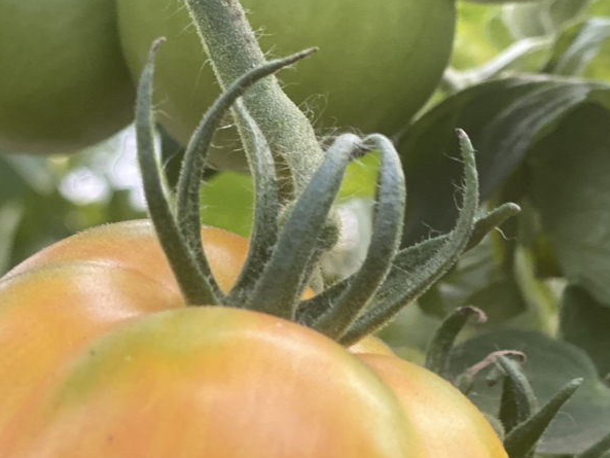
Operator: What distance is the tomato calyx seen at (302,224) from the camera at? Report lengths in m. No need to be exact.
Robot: The camera is 0.20 meters from the tomato calyx seen at (302,224).
